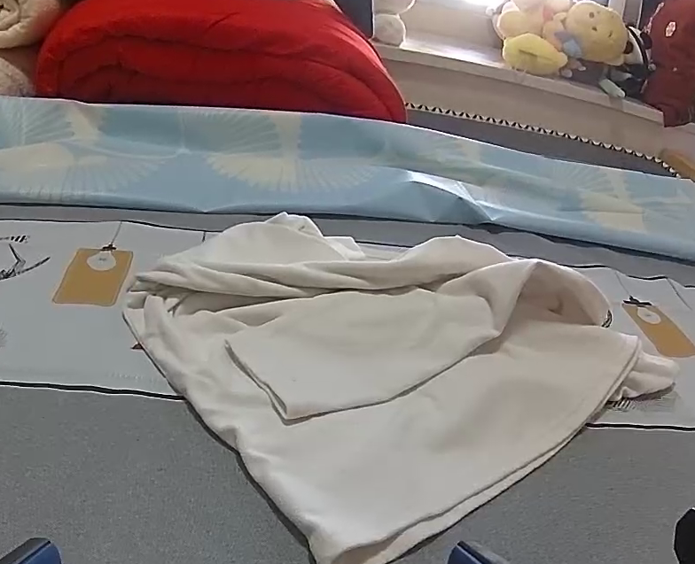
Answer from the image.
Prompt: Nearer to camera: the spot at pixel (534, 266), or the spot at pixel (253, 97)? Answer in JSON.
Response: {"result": "spot at pixel (534, 266)"}

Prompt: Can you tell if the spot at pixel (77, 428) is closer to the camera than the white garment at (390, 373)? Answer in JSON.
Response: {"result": true}

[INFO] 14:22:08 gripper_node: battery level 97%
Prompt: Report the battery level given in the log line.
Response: The battery level is 97%.

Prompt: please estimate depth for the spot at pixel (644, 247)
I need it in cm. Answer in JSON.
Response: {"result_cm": 91.2}

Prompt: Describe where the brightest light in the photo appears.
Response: The brightest light comes from the window area at the top, behind the stuffed toys.

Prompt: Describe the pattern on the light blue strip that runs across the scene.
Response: pale yellow fan-like shapes

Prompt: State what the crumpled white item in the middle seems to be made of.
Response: It seems to be made of soft fabric.

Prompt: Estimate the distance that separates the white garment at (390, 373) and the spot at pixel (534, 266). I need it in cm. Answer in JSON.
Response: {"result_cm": 14.6}

